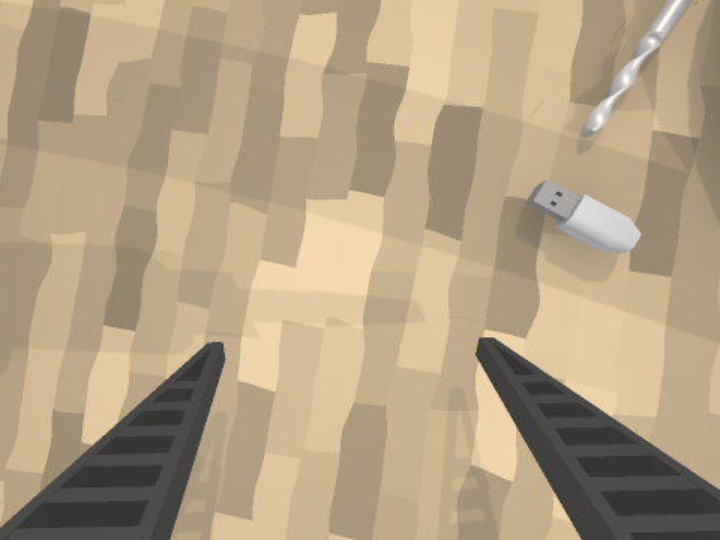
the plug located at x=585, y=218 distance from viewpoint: 5 inches
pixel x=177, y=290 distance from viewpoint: 5 inches
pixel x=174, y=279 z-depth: 5 inches
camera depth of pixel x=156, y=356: 5 inches
